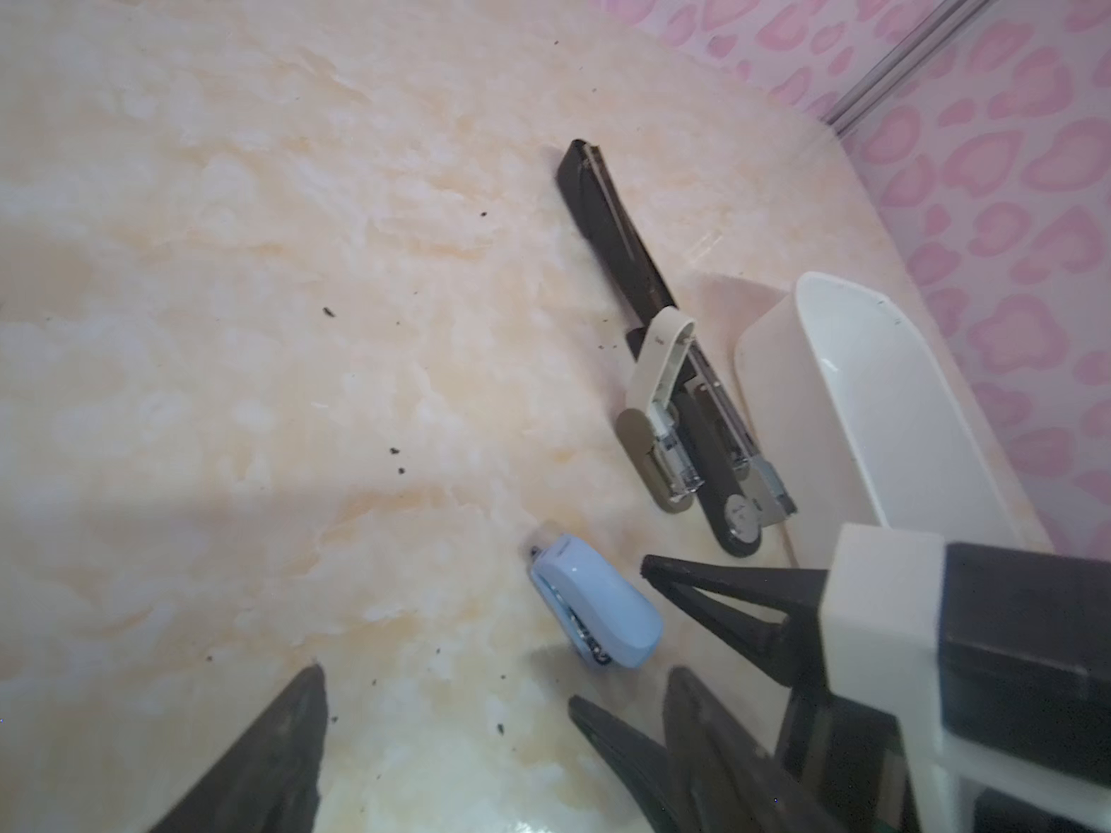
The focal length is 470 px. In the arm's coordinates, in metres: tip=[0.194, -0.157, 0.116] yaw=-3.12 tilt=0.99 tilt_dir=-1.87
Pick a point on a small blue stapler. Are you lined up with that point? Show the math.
Small blue stapler: pixel (610, 619)
Spot straight below the gripper: (363, 686)
Offset right in the picture ≈ 0.094 m
Offset up in the picture ≈ 0.022 m
Picture right, in the arm's axes = (cos(yaw), sin(yaw)) = (cos(-3.12), sin(-3.12)) = (-1.000, -0.022)
Picture up, in the arm's axes = (-sin(yaw), cos(yaw)) = (0.022, -1.000)
Move = offset right × picture right + offset up × picture up = 0.094 × (-1.000, -0.022) + 0.022 × (0.022, -1.000) = (-0.094, -0.024) m
New position = tip + move = (0.194, -0.157) + (-0.094, -0.024) = (0.100, -0.181) m
Distance to move = √((-0.094)² + (-0.024)²) = 0.097 m
Lined up (within 0.02 m)? 0.097 ≥ 0.02, so no
